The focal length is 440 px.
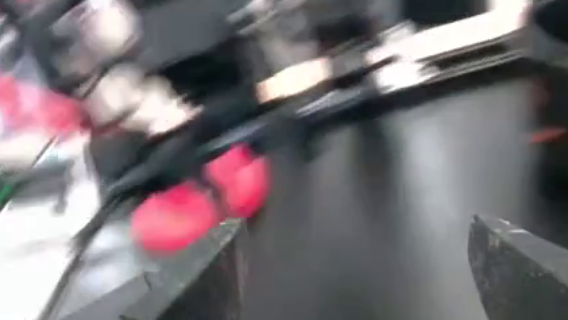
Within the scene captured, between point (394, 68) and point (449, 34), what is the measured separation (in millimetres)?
121

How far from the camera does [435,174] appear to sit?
0.434 metres

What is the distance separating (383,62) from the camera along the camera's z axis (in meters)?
0.550

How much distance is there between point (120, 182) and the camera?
0.281 metres

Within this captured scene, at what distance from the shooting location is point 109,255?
0.510 metres

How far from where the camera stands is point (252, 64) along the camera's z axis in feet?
0.865

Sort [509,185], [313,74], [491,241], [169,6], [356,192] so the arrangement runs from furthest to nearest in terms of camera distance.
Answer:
[313,74] > [356,192] > [509,185] > [169,6] > [491,241]

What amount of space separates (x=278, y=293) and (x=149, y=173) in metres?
0.169

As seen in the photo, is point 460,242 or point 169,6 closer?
point 169,6

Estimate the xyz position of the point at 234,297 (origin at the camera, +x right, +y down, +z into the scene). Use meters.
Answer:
(-0.011, 0.032, 0.101)

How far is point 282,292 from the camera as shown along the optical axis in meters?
0.385

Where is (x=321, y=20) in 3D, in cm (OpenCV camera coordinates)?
(4.3, -15.6, 49.2)

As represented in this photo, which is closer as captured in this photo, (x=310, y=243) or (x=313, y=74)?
(x=310, y=243)

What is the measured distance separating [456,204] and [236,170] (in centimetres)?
24.5

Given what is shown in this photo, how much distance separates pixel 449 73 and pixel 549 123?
220 millimetres

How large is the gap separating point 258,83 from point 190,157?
0.195ft

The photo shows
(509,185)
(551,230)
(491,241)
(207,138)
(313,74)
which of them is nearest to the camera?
(491,241)

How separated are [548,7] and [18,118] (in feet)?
1.660

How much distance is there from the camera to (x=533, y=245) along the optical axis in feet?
0.279

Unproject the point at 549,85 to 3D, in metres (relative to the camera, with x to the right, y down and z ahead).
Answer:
(0.199, -0.056, 0.313)

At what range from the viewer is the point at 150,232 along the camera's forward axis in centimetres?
47.2

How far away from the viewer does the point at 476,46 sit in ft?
1.870

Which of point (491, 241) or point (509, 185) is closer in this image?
point (491, 241)
